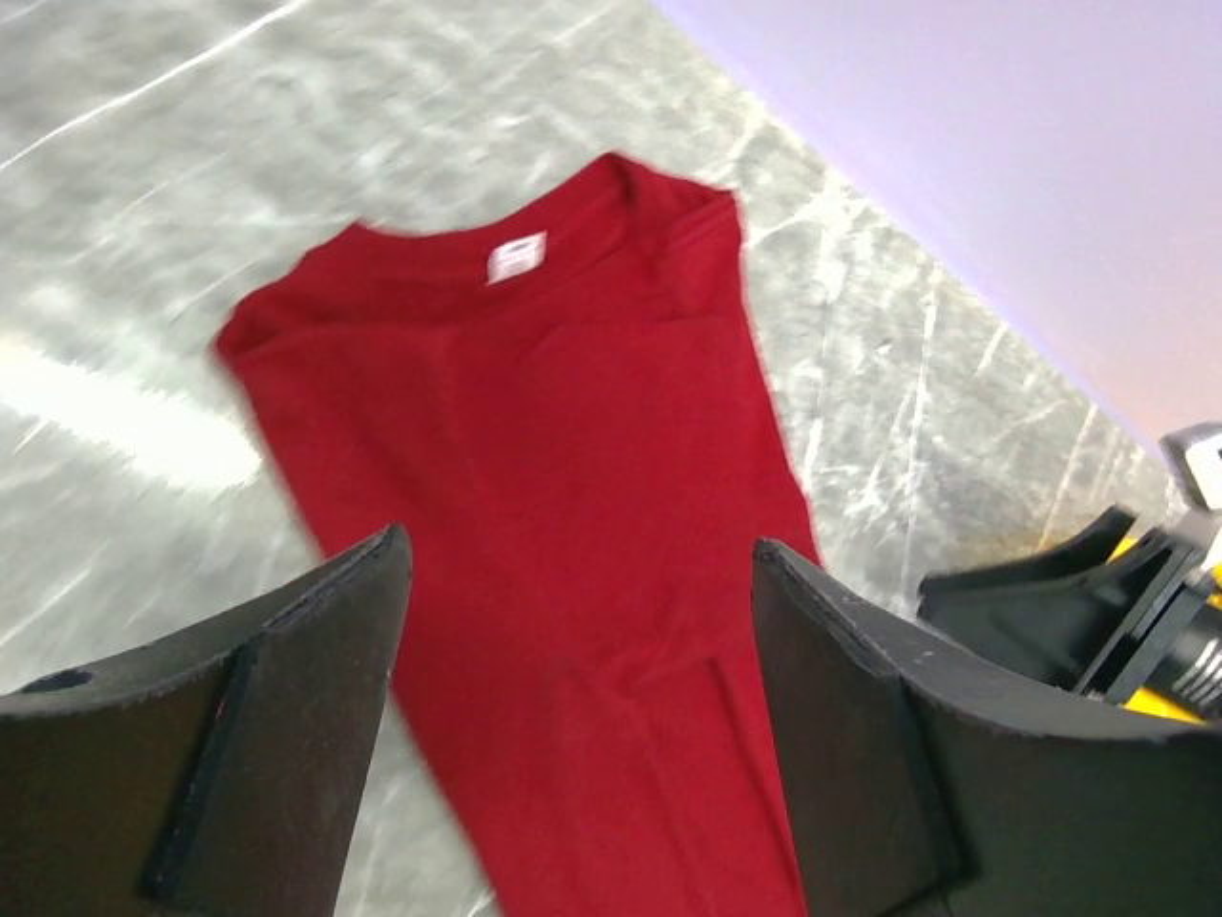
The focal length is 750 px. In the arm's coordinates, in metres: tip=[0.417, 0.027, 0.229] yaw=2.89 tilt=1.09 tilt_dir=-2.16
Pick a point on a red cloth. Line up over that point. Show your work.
Red cloth: at (562, 425)
Spot straight below the gripper: (344, 547)
Error right in the picture ≈ 0.103 m
Error up in the picture ≈ 0.063 m
Picture right, in the arm's axes = (cos(yaw), sin(yaw)) = (cos(2.89), sin(2.89)) = (-0.969, 0.249)
Picture up, in the arm's axes = (-sin(yaw), cos(yaw)) = (-0.249, -0.969)
Move = error right · picture right + error up · picture up = 0.103 · (-0.969, 0.249) + 0.063 · (-0.249, -0.969) = (-0.115, -0.035) m
Goal = tip + move = (0.417, 0.027) + (-0.115, -0.035) = (0.302, -0.008) m
Distance to move = √((-0.115)² + (-0.035)²) = 0.120 m
Lined up to begin with (within 0.02 m)? 0.120 ≥ 0.02, so no
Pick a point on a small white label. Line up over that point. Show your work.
Small white label: at (520, 256)
Spot straight below the gripper: (344, 547)
Error right in the picture ≈ 0.077 m
Error up in the picture ≈ 0.146 m
Picture right, in the arm's axes = (cos(yaw), sin(yaw)) = (cos(2.89), sin(2.89)) = (-0.969, 0.249)
Picture up, in the arm's axes = (-sin(yaw), cos(yaw)) = (-0.249, -0.969)
Move = error right · picture right + error up · picture up = 0.077 · (-0.969, 0.249) + 0.146 · (-0.249, -0.969) = (-0.111, -0.122) m
Goal = tip + move = (0.417, 0.027) + (-0.111, -0.122) = (0.306, -0.095) m
Distance to move = √((-0.111)² + (-0.122)²) = 0.165 m
Lined up to begin with (within 0.02 m)? 0.165 ≥ 0.02, so no
